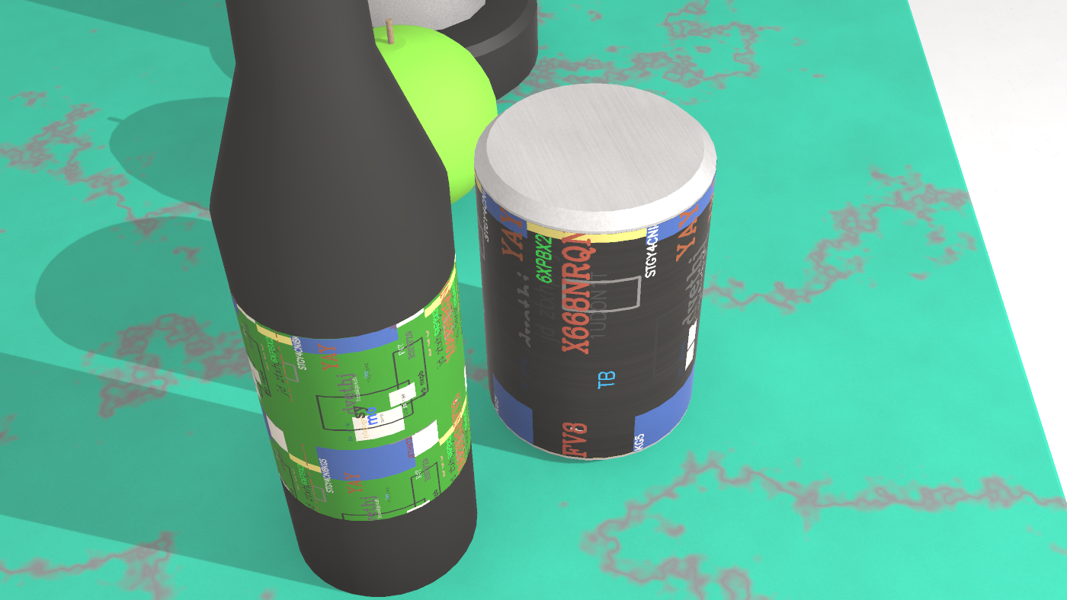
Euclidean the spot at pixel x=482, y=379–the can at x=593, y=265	10.9 centimetres
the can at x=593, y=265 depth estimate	34.1 centimetres
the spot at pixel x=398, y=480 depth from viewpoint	33.2 centimetres
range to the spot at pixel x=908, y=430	41.4 centimetres
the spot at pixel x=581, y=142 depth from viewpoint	35.7 centimetres
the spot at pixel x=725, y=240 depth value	49.1 centimetres
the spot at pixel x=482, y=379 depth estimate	43.6 centimetres
